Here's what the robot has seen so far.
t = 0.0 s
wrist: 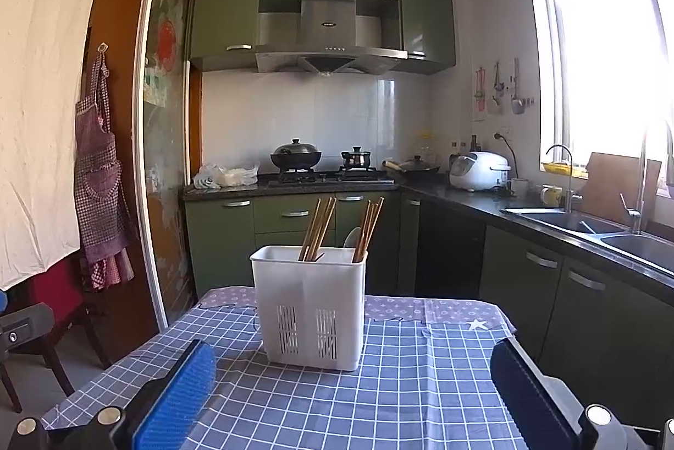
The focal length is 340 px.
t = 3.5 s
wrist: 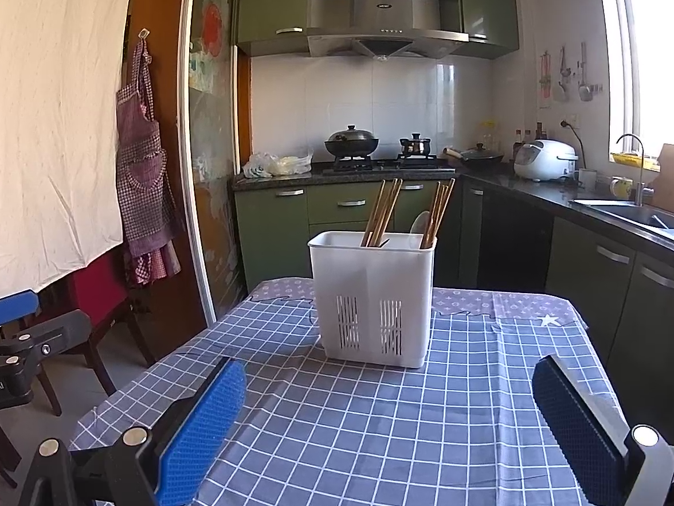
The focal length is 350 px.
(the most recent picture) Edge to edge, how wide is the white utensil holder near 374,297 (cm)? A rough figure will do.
Approx. 14 cm

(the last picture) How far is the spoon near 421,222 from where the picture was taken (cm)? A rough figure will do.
Approx. 43 cm

